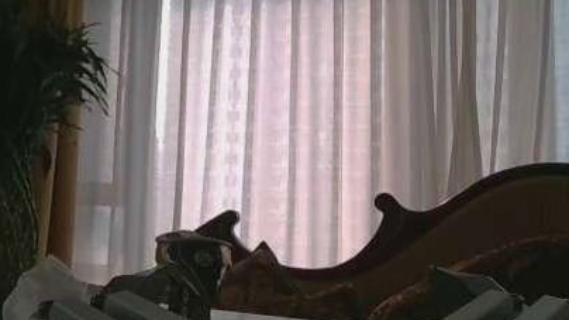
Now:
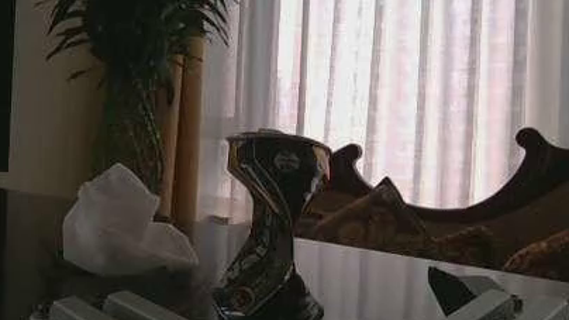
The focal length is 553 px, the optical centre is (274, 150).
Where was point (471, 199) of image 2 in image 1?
[338, 257]
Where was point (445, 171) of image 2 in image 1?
[315, 228]
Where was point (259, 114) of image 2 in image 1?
[138, 179]
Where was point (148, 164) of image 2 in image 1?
[22, 234]
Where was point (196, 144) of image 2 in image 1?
[71, 211]
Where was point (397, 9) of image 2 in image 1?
[269, 82]
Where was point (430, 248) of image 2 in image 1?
[303, 306]
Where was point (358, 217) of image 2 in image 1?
[238, 281]
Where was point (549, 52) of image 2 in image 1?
[400, 124]
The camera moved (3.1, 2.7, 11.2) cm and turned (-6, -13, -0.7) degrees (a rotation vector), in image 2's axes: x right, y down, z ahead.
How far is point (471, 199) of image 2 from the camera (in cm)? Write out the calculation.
Match in image 1: (338, 257)
Lens distortion: small
Without the rotation = (338, 257) rotated by (6, 13, 0.7) degrees = (468, 203)
Disparity in y = 203 - 199 = 4 px, too small to triangulate
Depth: about 219.3 cm
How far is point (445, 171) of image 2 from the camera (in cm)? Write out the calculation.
Match in image 1: (315, 228)
Lens distortion: small
Without the rotation = (315, 228) rotated by (6, 13, 0.7) degrees = (444, 173)
Disparity in y = 173 - 171 = 2 px, too small to triangulate
Depth: about 226.5 cm
